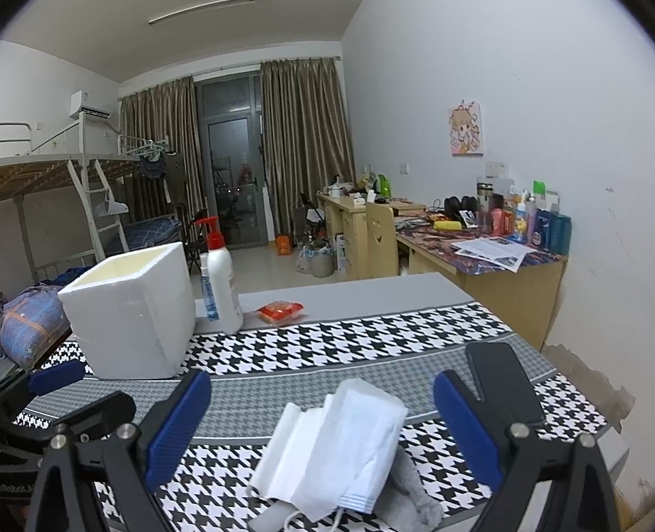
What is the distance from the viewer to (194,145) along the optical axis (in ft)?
10.97

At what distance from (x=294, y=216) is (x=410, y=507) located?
3490 millimetres

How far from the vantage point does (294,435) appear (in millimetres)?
229

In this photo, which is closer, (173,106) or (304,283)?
(304,283)

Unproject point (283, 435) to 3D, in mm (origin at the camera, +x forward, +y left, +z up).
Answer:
(227, 41, -158)

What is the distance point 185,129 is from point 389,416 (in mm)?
4196

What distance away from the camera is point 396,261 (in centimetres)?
114.6

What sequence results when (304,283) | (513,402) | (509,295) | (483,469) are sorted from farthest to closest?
1. (304,283)
2. (509,295)
3. (513,402)
4. (483,469)

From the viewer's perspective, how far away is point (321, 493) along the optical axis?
14.1 centimetres

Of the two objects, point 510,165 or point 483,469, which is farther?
point 510,165

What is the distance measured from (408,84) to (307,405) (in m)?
2.29

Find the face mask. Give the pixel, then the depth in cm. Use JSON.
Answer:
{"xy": [344, 447], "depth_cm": 16.9}

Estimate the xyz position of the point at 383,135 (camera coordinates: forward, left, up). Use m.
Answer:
(2.532, -0.547, 1.294)

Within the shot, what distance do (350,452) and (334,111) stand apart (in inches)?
160.57

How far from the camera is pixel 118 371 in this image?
1.053 ft

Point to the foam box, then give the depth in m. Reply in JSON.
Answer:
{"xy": [133, 314], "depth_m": 0.299}

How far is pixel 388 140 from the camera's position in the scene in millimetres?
2424

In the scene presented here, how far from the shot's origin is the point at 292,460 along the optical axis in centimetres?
19.4

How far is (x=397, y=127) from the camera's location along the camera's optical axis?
2192 millimetres
